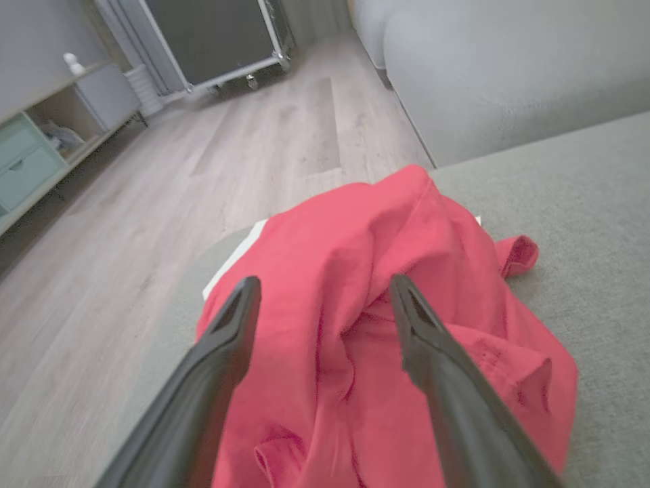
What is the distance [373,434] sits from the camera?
0.438 feet

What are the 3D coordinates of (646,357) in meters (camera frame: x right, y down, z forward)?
(0.169, 0.059, 0.164)

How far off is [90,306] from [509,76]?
125.1cm

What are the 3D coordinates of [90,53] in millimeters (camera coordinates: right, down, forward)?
(-1801, -1463, 2527)

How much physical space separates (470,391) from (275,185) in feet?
4.045

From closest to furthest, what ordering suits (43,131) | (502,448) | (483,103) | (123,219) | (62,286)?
(502,448)
(483,103)
(62,286)
(123,219)
(43,131)

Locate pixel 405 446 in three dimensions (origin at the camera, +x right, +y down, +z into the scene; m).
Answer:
(0.032, 0.081, 0.128)

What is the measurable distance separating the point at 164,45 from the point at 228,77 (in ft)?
1.378

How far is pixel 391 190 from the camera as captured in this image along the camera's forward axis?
0.185 m

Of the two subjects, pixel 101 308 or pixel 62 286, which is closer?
pixel 101 308

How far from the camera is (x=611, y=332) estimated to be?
7.01 inches

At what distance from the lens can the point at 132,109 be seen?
7.716ft

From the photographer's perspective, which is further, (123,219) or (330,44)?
(330,44)

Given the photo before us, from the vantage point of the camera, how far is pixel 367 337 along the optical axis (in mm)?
150

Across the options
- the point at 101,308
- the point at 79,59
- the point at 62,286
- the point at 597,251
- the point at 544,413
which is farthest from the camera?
the point at 79,59

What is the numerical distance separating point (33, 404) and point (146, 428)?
108.5cm

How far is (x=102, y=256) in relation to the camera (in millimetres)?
1249

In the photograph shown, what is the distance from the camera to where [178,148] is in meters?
1.934

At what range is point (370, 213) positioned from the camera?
0.158 metres

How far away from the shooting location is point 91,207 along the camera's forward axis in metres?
1.673

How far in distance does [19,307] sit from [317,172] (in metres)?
1.200

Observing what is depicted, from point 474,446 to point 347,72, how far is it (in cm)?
224.1
